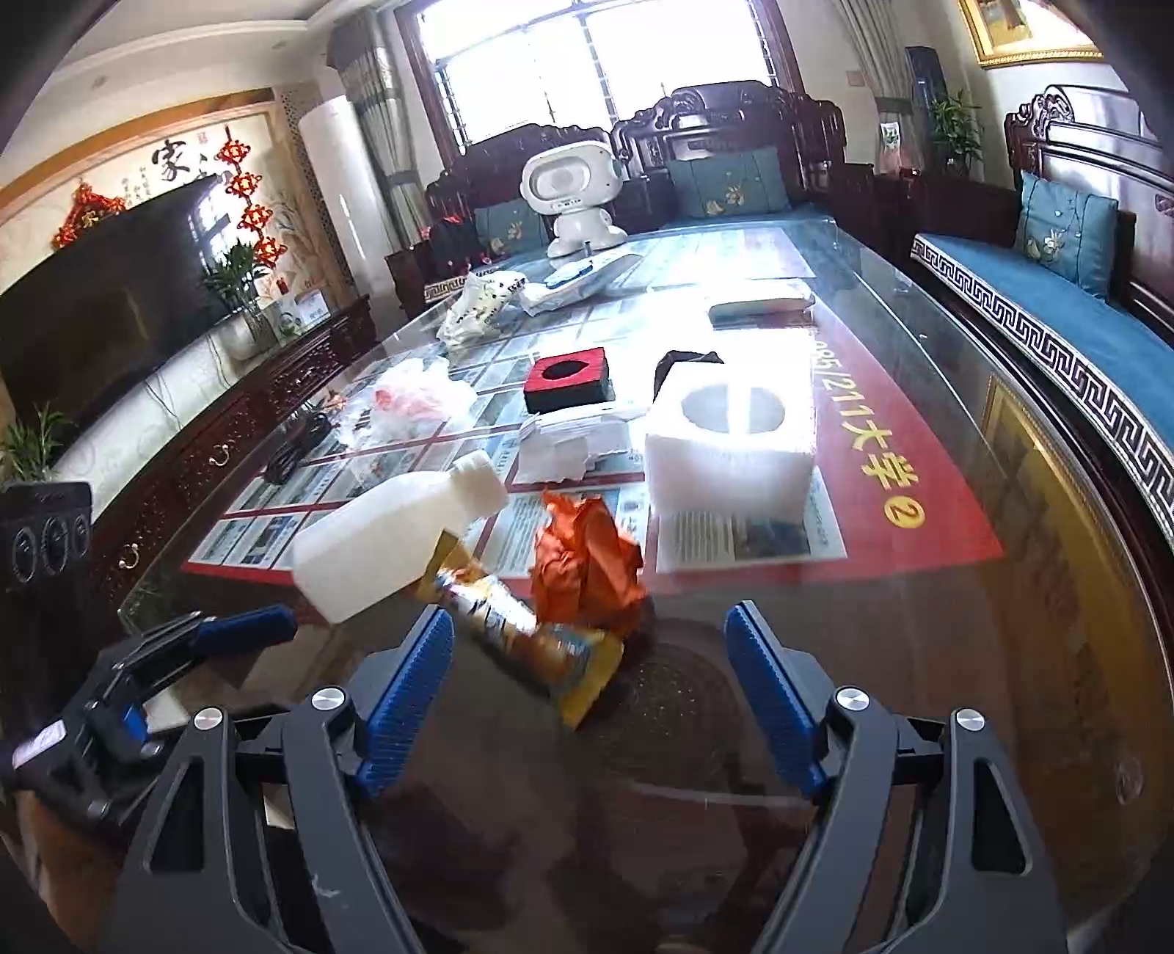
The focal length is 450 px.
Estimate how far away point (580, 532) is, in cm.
18.8
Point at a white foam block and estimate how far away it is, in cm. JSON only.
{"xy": [719, 455], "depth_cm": 20.1}
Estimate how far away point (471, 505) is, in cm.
25.4
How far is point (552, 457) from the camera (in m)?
0.296
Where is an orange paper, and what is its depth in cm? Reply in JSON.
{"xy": [585, 561], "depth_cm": 18.1}
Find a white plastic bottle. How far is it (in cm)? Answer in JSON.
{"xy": [365, 551], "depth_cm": 23.0}
